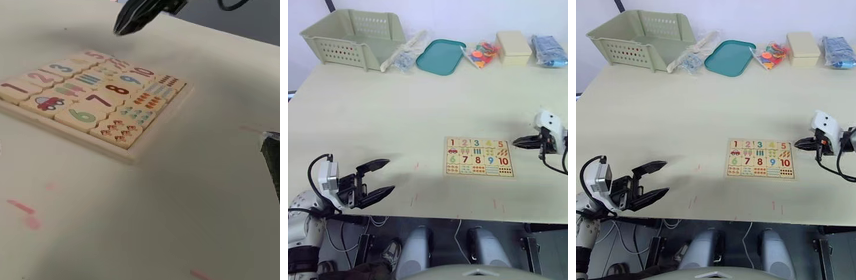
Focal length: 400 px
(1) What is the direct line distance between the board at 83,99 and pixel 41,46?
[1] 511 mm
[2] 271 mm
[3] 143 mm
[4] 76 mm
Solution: 3
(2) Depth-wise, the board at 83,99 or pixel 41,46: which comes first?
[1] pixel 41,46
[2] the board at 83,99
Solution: 2
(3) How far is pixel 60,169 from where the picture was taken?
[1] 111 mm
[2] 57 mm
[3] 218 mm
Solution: 3
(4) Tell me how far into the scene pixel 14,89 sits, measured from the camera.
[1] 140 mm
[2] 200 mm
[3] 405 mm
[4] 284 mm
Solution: 4
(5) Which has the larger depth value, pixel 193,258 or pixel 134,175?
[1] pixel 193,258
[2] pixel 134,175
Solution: 2
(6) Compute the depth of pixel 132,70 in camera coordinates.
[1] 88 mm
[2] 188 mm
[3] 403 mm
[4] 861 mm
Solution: 3
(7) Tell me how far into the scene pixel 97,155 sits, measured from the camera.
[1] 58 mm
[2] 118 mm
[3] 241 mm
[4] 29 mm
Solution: 3
